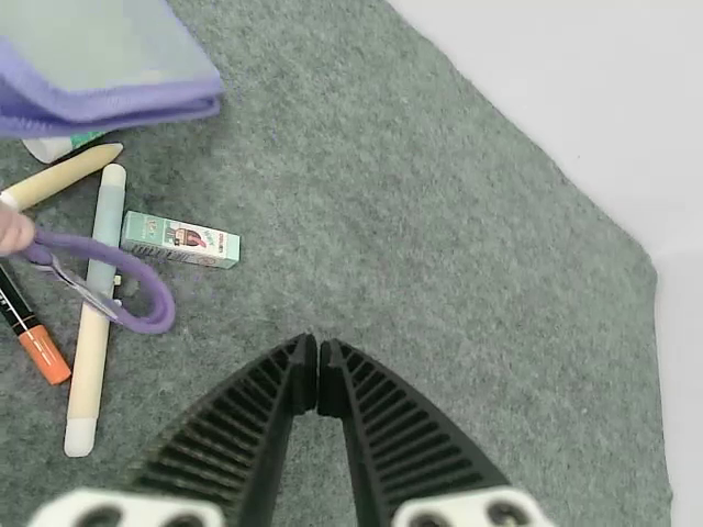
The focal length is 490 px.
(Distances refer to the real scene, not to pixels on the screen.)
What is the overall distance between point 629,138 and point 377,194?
1.043 feet

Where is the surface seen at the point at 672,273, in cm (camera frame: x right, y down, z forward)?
(37.6, 1.2, 60.3)

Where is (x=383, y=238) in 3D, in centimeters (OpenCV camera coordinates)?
(1.5, -1.9, 35.8)

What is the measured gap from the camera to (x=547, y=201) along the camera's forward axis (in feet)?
1.715

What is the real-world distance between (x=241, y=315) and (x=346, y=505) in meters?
0.118

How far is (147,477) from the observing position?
0.080 metres

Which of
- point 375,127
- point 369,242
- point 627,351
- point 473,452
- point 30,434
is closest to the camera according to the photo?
point 473,452

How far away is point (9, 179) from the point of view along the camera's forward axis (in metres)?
0.227

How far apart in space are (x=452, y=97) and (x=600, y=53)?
0.140 m

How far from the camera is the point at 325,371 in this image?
12.1 centimetres

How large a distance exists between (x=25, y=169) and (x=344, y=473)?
0.729 ft

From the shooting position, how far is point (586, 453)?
408 mm

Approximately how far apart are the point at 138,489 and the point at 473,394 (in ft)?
1.013

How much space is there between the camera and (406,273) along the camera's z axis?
36.0 centimetres

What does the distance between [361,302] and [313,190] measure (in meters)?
0.082

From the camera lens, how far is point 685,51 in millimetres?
441

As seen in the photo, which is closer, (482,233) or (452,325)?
(452,325)

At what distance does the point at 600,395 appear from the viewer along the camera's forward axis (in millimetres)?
451

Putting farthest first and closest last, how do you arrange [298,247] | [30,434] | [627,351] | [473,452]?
[627,351] → [298,247] → [30,434] → [473,452]

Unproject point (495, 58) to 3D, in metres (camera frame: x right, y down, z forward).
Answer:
(0.131, -0.203, 0.490)

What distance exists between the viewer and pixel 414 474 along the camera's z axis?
0.276ft

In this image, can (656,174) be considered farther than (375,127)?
Yes

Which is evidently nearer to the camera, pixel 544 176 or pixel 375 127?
pixel 375 127
